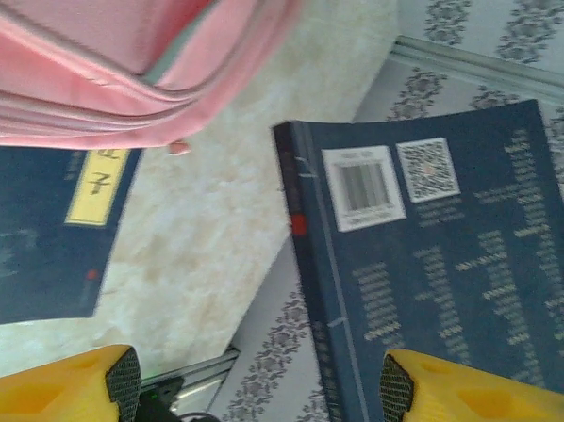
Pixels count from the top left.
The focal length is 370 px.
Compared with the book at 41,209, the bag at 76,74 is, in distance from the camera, closer.
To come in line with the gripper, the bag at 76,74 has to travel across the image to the right.
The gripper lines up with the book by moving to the left.
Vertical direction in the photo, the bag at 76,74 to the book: down.
